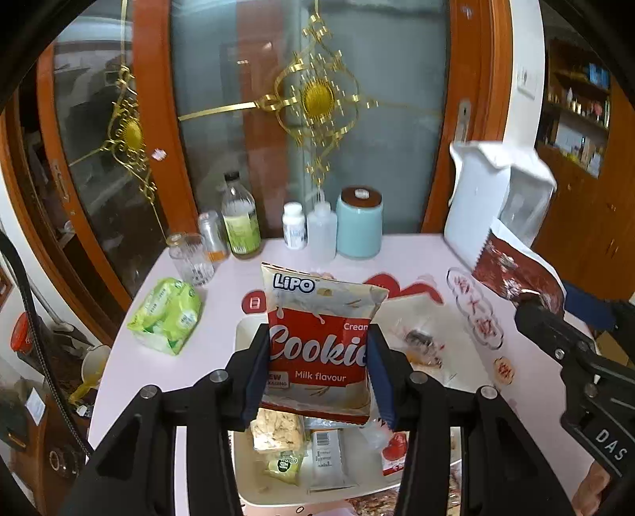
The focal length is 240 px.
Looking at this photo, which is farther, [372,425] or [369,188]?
[369,188]

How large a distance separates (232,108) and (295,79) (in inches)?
5.49

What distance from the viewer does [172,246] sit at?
0.464 m

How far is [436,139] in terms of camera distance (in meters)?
0.472

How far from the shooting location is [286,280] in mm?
113

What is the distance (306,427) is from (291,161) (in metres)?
0.497

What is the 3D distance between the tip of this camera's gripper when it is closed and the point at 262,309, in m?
0.319

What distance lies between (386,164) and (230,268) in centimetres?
42.8

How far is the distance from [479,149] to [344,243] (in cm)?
35.2

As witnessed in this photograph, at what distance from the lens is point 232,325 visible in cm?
40.4

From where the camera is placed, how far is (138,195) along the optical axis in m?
0.517

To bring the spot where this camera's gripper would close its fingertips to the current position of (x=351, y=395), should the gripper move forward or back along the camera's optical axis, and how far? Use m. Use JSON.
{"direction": "back", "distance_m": 0.024}

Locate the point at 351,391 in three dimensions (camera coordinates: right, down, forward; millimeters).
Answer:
(17, 59, 107)

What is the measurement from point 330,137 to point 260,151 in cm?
15.4

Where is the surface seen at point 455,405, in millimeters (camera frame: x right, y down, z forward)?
(47, 45, 63)

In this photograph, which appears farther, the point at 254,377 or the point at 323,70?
the point at 323,70

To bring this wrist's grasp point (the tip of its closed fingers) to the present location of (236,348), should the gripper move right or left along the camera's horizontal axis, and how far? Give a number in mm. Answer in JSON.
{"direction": "left", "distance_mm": 97}

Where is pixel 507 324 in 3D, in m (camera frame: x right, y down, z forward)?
(0.397, 0.114, 0.383)

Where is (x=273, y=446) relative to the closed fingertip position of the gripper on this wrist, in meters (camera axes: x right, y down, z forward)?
(-0.048, 0.166, 0.090)

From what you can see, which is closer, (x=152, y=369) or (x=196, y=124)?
(x=152, y=369)

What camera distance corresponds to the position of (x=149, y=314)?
0.341 m

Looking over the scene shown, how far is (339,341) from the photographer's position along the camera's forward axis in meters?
0.110

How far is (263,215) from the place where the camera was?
1.907ft

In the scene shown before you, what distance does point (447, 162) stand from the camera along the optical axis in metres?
0.491

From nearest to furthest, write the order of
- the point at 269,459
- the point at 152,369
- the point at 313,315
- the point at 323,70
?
the point at 313,315
the point at 269,459
the point at 152,369
the point at 323,70

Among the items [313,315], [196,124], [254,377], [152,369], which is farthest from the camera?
[196,124]

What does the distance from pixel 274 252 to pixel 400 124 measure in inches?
16.20
